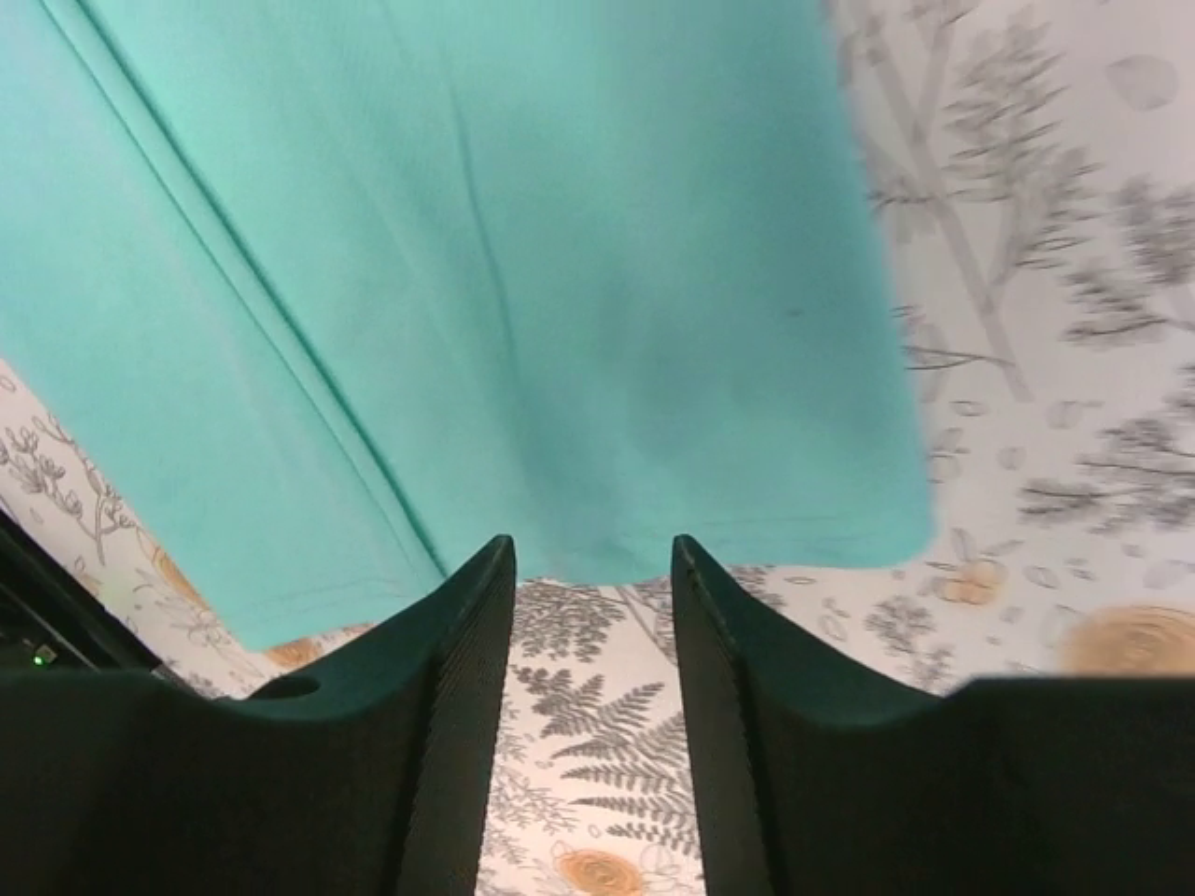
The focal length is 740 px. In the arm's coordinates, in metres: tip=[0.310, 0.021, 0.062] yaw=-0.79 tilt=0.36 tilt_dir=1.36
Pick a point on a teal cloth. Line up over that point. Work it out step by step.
Teal cloth: pixel (379, 284)
Where the gripper would land: (635, 421)
Error right in the image ≈ -0.066 m
Error up in the image ≈ 0.033 m
Image right, in the arm's axes = (cos(yaw), sin(yaw)) = (cos(-0.79), sin(-0.79)) = (0.704, -0.710)
Image up, in the arm's axes = (-sin(yaw), cos(yaw)) = (0.710, 0.704)
Move = error right × image right + error up × image up = -0.066 × (0.704, -0.710) + 0.033 × (0.710, 0.704) = (-0.023, 0.070) m
New position = tip + move = (0.310, 0.021) + (-0.023, 0.070) = (0.287, 0.091) m
Length of the move = √((-0.023)² + 0.070²) = 0.074 m
Lined up already (within 0.02 m)? 0.074 ≥ 0.02, so no
